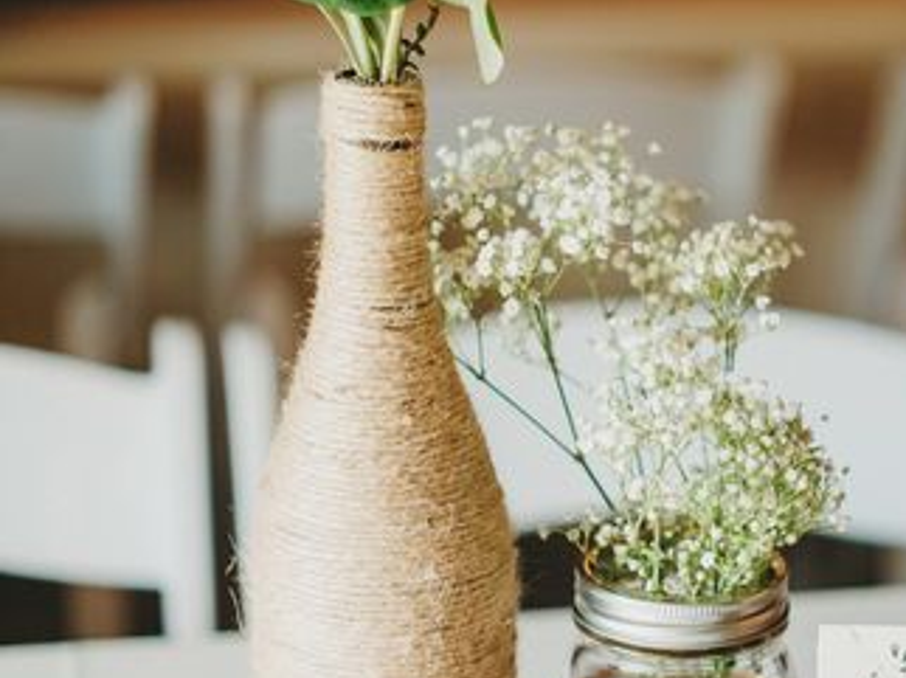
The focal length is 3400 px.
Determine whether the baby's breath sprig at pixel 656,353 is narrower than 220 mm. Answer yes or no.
Yes.
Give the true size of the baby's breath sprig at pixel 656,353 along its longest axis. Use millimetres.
182
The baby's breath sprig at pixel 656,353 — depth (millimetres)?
1165
